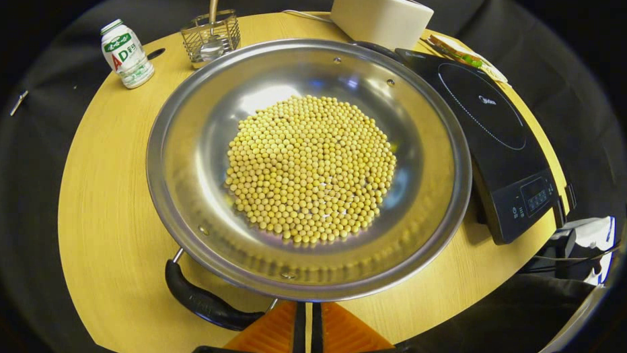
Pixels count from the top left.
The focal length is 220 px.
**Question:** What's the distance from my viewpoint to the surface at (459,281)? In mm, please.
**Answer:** 182 millimeters

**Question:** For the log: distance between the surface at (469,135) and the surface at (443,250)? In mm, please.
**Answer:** 159 millimeters

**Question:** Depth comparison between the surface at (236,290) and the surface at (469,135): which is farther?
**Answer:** the surface at (469,135)

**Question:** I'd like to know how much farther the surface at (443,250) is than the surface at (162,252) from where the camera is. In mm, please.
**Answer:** 35 millimeters

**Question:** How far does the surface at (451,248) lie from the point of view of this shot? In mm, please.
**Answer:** 199 millimeters

